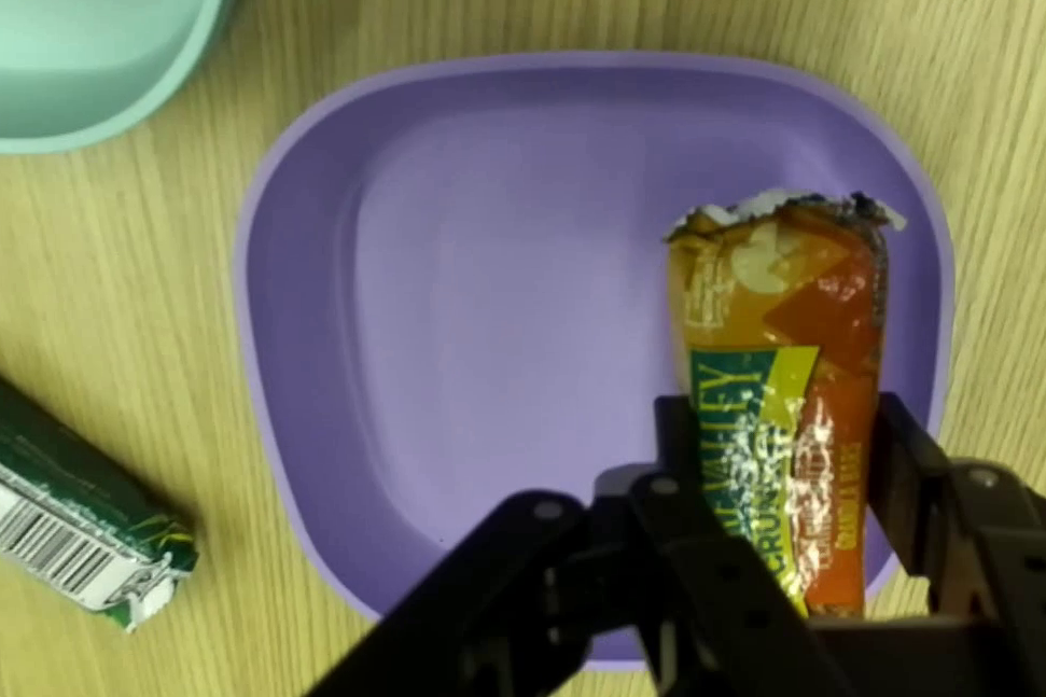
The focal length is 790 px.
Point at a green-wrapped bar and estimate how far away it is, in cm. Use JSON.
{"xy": [52, 483], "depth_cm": 24.9}
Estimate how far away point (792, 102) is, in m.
0.200
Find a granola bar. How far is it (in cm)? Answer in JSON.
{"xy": [773, 289], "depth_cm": 15.2}
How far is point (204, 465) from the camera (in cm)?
27.2
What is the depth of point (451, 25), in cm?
20.8
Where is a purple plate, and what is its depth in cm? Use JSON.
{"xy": [498, 293], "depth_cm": 23.7}
